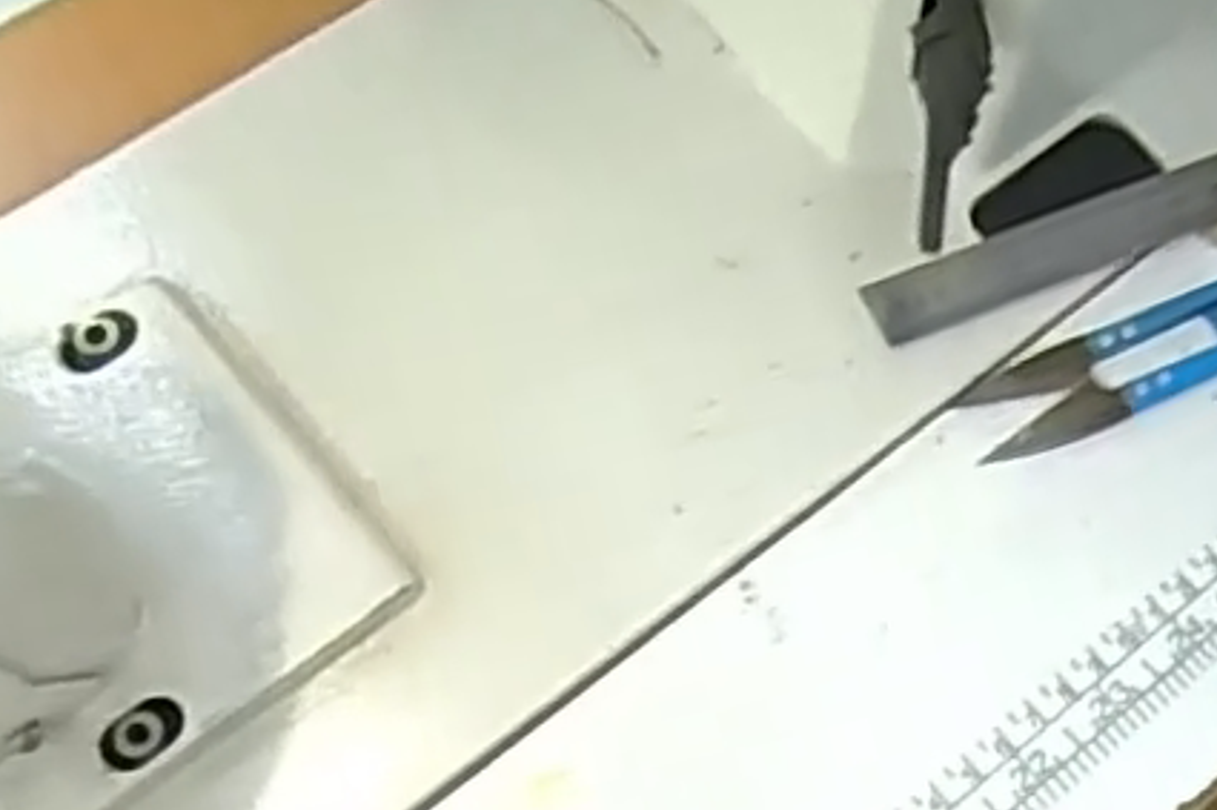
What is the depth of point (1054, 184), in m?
0.430
